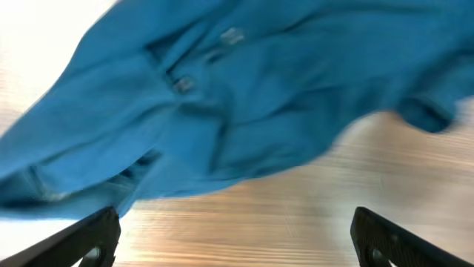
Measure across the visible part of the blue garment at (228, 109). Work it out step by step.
Real span ≈ 39.6 cm
Edge pixels: (32, 109), (455, 109)
Span in the image = 455 - 32 = 423 px
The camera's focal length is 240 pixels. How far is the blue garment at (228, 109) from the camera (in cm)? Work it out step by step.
Distance from the camera = focal length × real span / span in the image = 240 × 39.6 / 423 = 22.5 cm
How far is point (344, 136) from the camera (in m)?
0.252
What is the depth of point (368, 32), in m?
0.223
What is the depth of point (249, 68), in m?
0.210
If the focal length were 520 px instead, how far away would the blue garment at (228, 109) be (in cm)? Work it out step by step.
Distance from the camera = focal length × real span / span in the image = 520 × 39.6 / 423 = 48.7 cm
